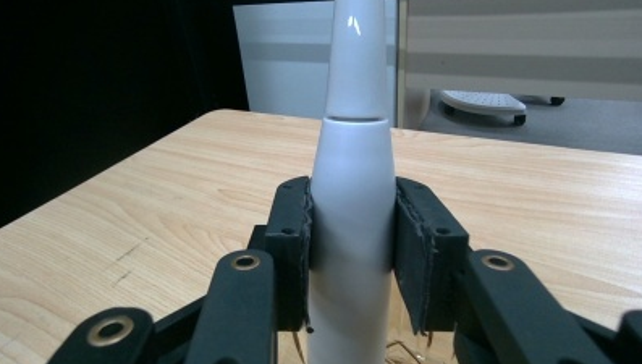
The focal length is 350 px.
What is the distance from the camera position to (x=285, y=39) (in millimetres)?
1394

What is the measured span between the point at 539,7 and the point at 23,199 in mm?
1663

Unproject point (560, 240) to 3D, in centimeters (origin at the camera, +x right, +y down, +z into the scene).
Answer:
(17.0, 4.1, 24.8)

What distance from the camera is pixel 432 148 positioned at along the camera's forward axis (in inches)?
14.86

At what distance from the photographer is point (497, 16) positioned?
1.129 metres

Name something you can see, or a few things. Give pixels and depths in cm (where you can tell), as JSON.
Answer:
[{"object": "white toothbrush handle", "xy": [353, 152], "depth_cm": 8.9}, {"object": "gold wire holder", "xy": [401, 358]}]

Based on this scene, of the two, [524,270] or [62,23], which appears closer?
[524,270]

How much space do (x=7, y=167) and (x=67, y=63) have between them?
348 mm

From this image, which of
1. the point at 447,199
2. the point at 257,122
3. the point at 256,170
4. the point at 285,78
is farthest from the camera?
the point at 285,78

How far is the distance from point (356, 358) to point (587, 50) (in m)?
1.350

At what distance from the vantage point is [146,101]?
1.290 meters

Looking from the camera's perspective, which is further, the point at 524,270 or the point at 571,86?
the point at 571,86

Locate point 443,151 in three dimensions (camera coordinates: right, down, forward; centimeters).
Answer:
(12.9, -3.2, 36.9)

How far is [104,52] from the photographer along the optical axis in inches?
44.73

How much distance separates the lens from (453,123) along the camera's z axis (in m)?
1.802

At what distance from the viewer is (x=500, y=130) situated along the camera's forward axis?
1690 mm

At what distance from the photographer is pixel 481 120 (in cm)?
179.7

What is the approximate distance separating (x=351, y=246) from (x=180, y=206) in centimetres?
27.0
